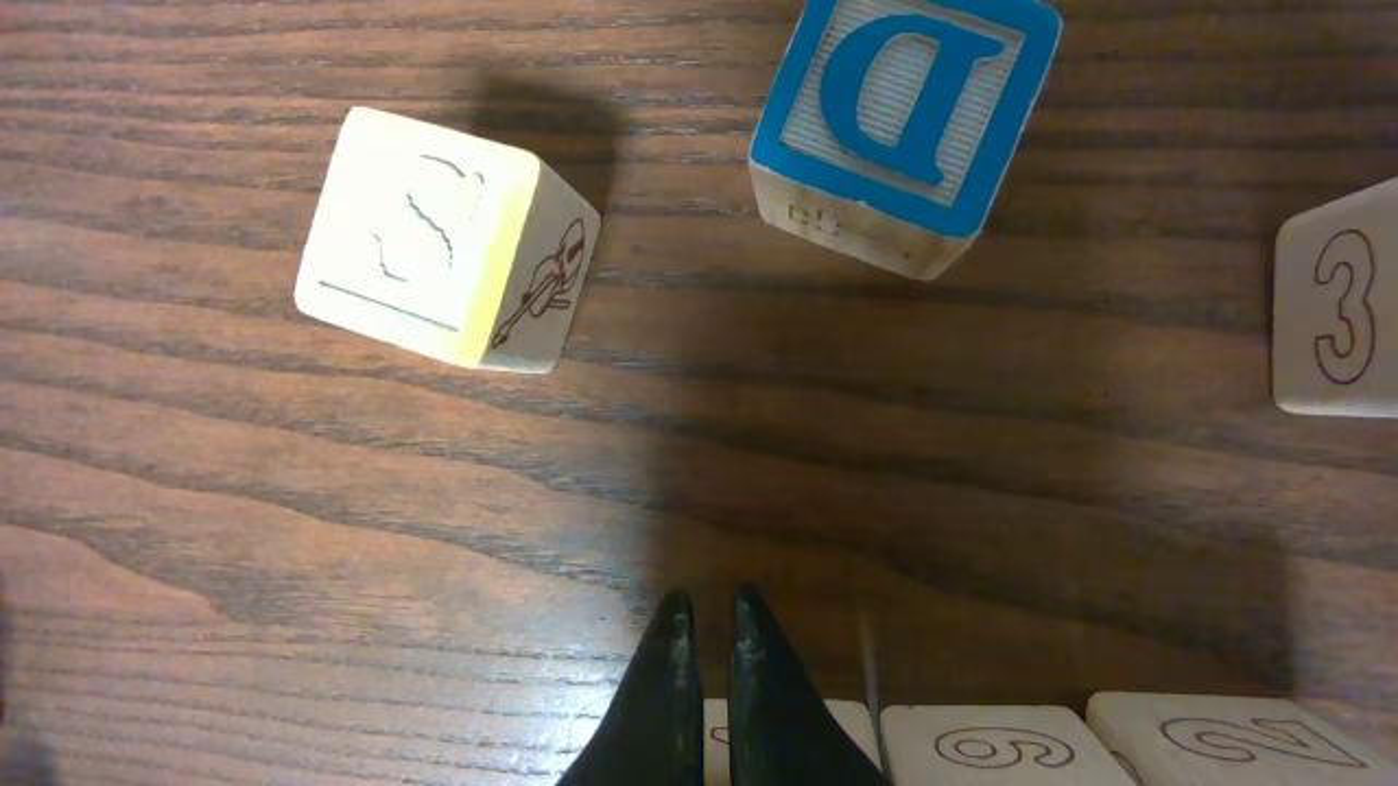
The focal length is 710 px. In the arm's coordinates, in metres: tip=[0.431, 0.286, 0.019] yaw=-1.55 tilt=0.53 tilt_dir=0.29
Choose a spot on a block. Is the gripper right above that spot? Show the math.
Block: pixel (453, 228)
Where the gripper would land: (713, 610)
Error right in the image ≈ -0.031 m
Error up in the image ≈ 0.056 m
Image right, in the arm's axes = (cos(yaw), sin(yaw)) = (cos(-1.55), sin(-1.55)) = (0.021, -1.000)
Image up, in the arm's axes = (-sin(yaw), cos(yaw)) = (1.000, 0.021)
Move = error right × image right + error up × image up = -0.031 × (0.021, -1.000) + 0.056 × (1.000, 0.021) = (0.055, 0.032) m
New position = tip + move = (0.431, 0.286) + (0.055, 0.032) = (0.486, 0.318) m
Length of the move = √(0.055² + 0.032²) = 0.064 m
Lined up (within 0.02 m)? 0.064 ≥ 0.02, so no
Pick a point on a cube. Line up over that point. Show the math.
Cube: pixel (1337, 243)
Where the gripper would land: (713, 610)
Error right in the image ≈ 0.085 m
Error up in the image ≈ 0.054 m
Image right, in the arm's axes = (cos(yaw), sin(yaw)) = (cos(-1.55), sin(-1.55)) = (0.021, -1.000)
Image up, in the arm's axes = (-sin(yaw), cos(yaw)) = (1.000, 0.021)
Move = error right × image right + error up × image up = 0.085 × (0.021, -1.000) + 0.054 × (1.000, 0.021) = (0.056, -0.084) m
New position = tip + move = (0.431, 0.286) + (0.056, -0.084) = (0.487, 0.202) m
Length of the move = √(0.056² + (-0.084)²) = 0.101 m
Lined up already (within 0.02 m)? 0.101 ≥ 0.02, so no
